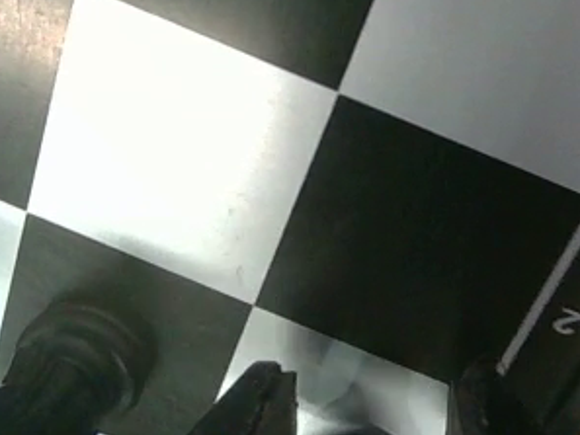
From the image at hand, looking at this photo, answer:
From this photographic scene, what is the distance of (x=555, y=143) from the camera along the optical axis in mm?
82

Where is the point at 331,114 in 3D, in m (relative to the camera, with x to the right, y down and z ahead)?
(0.005, -0.012, 0.087)

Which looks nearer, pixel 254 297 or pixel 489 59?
pixel 489 59

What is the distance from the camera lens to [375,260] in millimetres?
94

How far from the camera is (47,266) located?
0.106 m

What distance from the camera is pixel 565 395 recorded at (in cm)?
9.8

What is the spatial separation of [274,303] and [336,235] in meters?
0.013

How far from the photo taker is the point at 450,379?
0.329 ft

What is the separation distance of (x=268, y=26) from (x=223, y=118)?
1.3cm

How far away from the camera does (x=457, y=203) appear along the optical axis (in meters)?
0.088

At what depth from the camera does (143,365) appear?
0.354 ft

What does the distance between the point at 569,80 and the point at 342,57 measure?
2.5 centimetres

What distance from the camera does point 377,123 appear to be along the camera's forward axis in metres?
0.086

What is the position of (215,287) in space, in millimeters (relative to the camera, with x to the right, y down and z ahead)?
(-9, 9, 102)

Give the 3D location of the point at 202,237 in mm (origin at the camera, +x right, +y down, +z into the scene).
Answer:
(-11, 2, 98)

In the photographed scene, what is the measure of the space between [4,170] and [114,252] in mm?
17

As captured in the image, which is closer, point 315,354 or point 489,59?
point 489,59

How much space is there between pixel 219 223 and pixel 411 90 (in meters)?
0.030

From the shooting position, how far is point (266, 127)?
89 mm

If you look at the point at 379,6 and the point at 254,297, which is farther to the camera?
the point at 254,297
